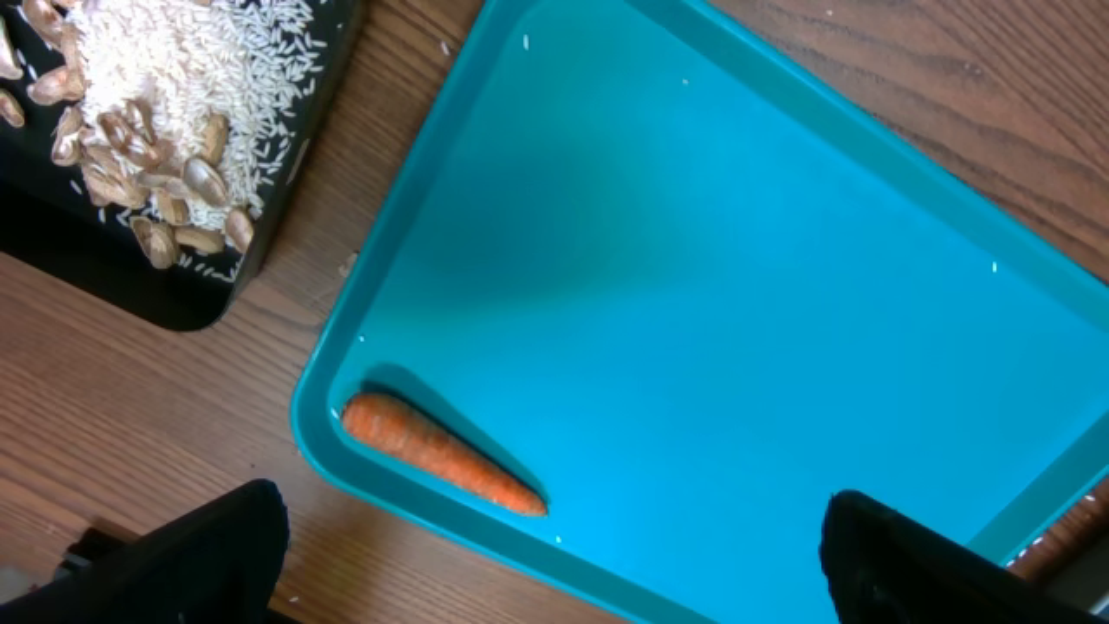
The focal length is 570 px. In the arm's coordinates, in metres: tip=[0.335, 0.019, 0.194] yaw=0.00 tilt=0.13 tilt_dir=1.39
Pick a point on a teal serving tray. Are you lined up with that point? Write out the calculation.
Teal serving tray: at (687, 292)
Where the gripper would land: (545, 252)
Error right in the image: about 0.073 m
Error up in the image: about -0.020 m
Image right, in the arm's axes = (cos(yaw), sin(yaw)) = (cos(0.00), sin(0.00)) = (1.000, 0.000)
Image up, in the arm's axes = (-sin(yaw), cos(yaw)) = (0.000, 1.000)
Move = error right * image right + error up * image up = 0.073 * (1.000, 0.000) + (-0.020) * (0.000, 1.000) = (0.073, -0.020) m
Goal = tip + move = (0.335, 0.019) + (0.073, -0.020) = (0.408, -0.001) m
Length of the move = sqrt(0.073^2 + (-0.020)^2) = 0.076 m
Lined up (within 0.02 m)? 0.076 >= 0.02, so no
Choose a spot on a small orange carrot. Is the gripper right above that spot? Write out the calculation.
Small orange carrot: at (387, 425)
Where the gripper would land: (545, 252)
Error right in the image: about -0.081 m
Error up in the image: about -0.084 m
Image right, in the arm's axes = (cos(yaw), sin(yaw)) = (cos(0.00), sin(0.00)) = (1.000, 0.000)
Image up, in the arm's axes = (-sin(yaw), cos(yaw)) = (0.000, 1.000)
Move = error right * image right + error up * image up = -0.081 * (1.000, 0.000) + (-0.084) * (0.000, 1.000) = (-0.081, -0.084) m
Goal = tip + move = (0.335, 0.019) + (-0.081, -0.084) = (0.254, -0.065) m
Length of the move = sqrt((-0.081)^2 + (-0.084)^2) = 0.117 m
Lined up (within 0.02 m)? 0.117 >= 0.02, so no
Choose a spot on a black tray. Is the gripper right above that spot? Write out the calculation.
Black tray: at (56, 234)
Where the gripper would land: (545, 252)
Error right in the image: about -0.235 m
Error up in the image: about 0.010 m
Image right, in the arm's axes = (cos(yaw), sin(yaw)) = (cos(0.00), sin(0.00)) = (1.000, 0.000)
Image up, in the arm's axes = (-sin(yaw), cos(yaw)) = (0.000, 1.000)
Move = error right * image right + error up * image up = -0.235 * (1.000, 0.000) + 0.010 * (0.000, 1.000) = (-0.235, 0.010) m
Goal = tip + move = (0.335, 0.019) + (-0.235, 0.010) = (0.100, 0.029) m
Length of the move = sqrt((-0.235)^2 + 0.010^2) = 0.235 m
Lined up (within 0.02 m)? 0.235 >= 0.02, so no
